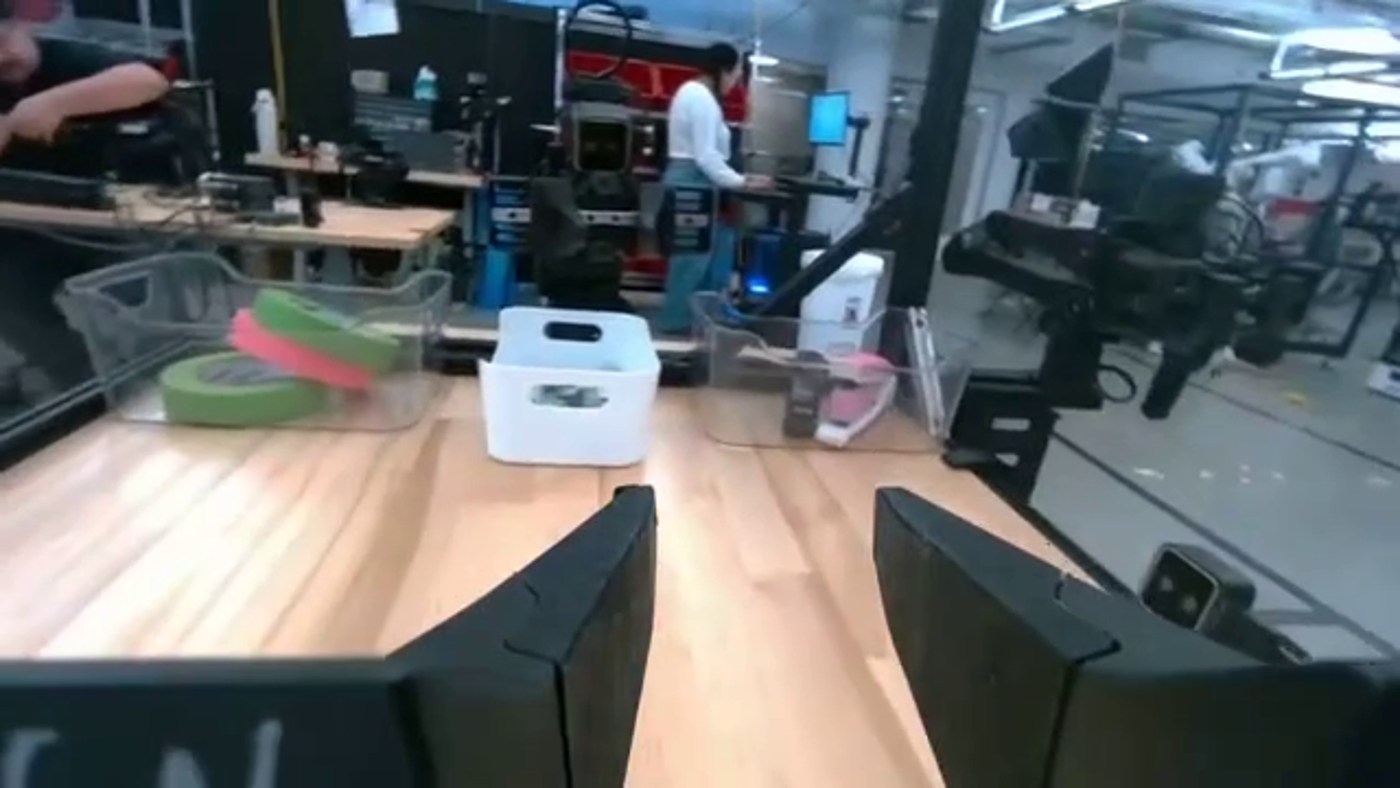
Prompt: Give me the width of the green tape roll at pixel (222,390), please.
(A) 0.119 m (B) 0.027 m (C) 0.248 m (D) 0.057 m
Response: (D) 0.057 m

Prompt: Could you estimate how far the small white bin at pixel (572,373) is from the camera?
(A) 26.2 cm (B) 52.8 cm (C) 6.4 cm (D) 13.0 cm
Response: (B) 52.8 cm

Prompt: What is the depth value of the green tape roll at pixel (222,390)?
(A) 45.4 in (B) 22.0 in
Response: (B) 22.0 in

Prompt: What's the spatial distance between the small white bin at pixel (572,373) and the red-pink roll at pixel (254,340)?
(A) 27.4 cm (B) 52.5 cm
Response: (A) 27.4 cm

